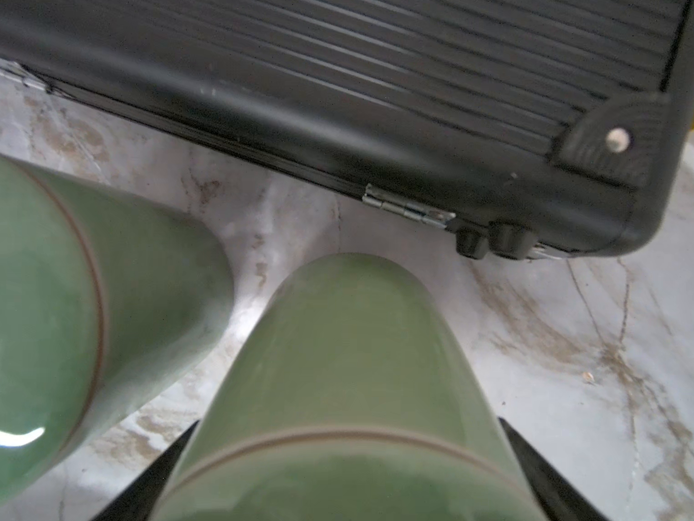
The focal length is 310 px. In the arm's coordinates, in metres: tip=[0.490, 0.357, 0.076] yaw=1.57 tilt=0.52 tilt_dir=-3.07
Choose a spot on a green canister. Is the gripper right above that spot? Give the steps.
Green canister: pixel (76, 283)
Where the gripper would land: (356, 380)
Gap right in the image ≈ -0.057 m
Gap up in the image ≈ 0.044 m
Image right, in the arm's axes = (cos(yaw), sin(yaw)) = (cos(1.57), sin(1.57)) = (0.001, 1.000)
Image up, in the arm's axes = (-sin(yaw), cos(yaw)) = (-1.000, 0.001)
Move = gap right × image right + gap up × image up = -0.057 × (0.001, 1.000) + 0.044 × (-1.000, 0.001) = (-0.044, -0.057) m
New position = tip + move = (0.490, 0.357) + (-0.044, -0.057) = (0.446, 0.300) m
Length of the move = √((-0.044)² + (-0.057)²) = 0.072 m
Lined up (within 0.02 m)? 0.072 ≥ 0.02, so no
